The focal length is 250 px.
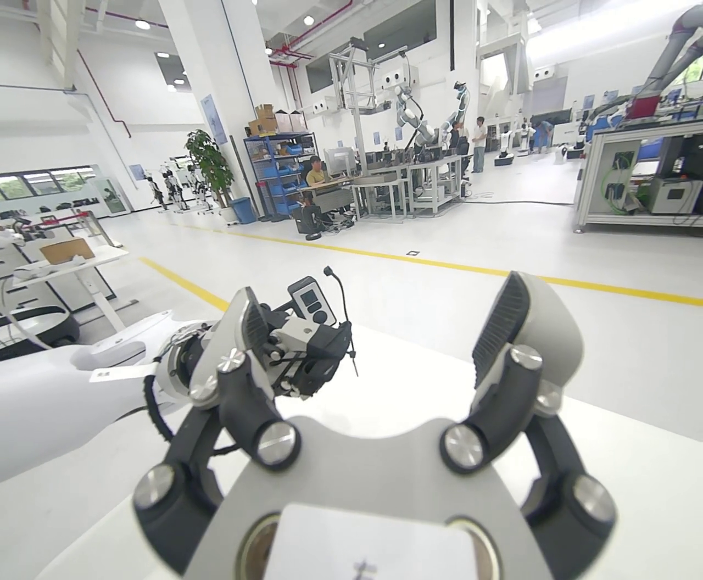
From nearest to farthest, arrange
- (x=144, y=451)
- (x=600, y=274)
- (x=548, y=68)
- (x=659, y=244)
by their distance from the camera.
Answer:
(x=144, y=451) → (x=600, y=274) → (x=659, y=244) → (x=548, y=68)

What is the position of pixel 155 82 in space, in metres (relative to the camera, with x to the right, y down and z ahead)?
(-4.925, -4.274, 5.531)

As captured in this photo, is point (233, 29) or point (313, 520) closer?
point (313, 520)

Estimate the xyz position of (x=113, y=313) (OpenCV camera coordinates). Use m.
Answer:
(-2.116, 0.343, 2.001)

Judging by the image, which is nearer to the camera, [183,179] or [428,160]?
[428,160]

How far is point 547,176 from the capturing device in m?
4.793

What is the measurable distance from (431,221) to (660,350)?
280.5cm

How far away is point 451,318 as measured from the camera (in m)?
1.701

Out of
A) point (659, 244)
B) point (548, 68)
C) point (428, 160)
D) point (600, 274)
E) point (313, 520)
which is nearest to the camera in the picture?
point (313, 520)

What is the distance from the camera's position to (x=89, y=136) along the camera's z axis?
533.8 centimetres

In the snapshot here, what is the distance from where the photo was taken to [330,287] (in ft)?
7.697

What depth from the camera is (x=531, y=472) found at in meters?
0.329

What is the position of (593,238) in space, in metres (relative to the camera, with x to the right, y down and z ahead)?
(2.169, -0.321, 2.400)

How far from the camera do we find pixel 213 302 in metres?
2.354

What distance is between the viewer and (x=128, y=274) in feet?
10.999

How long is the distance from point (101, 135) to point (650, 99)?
9241 mm

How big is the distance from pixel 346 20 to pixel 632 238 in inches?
279.18

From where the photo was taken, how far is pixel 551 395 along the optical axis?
7.1 cm

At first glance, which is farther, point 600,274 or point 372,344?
point 600,274

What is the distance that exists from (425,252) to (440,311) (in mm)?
1093

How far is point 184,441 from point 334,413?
43.8 centimetres

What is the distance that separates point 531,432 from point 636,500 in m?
0.416

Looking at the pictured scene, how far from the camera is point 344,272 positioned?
258.9 centimetres
